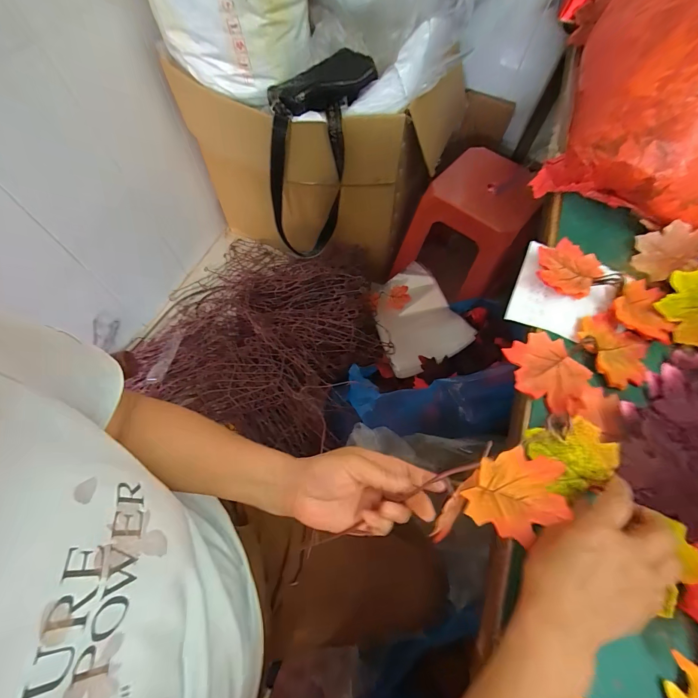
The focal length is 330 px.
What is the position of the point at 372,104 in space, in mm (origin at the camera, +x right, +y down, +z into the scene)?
(53, -557, 740)

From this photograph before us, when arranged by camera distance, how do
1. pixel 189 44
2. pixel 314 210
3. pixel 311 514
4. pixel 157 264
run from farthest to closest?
pixel 157 264 > pixel 314 210 > pixel 189 44 > pixel 311 514

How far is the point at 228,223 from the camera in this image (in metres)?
1.38

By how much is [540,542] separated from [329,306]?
86.6cm

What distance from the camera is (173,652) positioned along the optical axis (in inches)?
9.55

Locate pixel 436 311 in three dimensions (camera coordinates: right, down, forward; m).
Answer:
(0.276, -0.120, 1.054)

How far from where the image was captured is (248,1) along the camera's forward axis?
58.6 cm

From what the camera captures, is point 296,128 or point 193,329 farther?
point 193,329

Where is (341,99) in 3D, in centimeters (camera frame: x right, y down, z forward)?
(-1.8, -56.2, 73.2)

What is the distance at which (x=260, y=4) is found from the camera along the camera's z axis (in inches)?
24.17

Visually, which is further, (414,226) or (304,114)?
(414,226)

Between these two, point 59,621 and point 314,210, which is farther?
point 314,210

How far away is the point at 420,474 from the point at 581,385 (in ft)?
0.69

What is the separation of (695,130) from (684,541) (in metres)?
0.46

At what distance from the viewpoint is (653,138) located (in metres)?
0.41

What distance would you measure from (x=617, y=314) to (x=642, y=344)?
45mm

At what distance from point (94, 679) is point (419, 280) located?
1089mm

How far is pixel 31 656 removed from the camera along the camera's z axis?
0.569ft

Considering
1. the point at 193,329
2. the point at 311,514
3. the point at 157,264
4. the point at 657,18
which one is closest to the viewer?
the point at 311,514

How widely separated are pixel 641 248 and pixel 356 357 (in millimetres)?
652

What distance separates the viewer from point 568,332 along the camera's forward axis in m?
0.42

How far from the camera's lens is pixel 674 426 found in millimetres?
333

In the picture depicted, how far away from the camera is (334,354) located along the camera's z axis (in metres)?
0.99
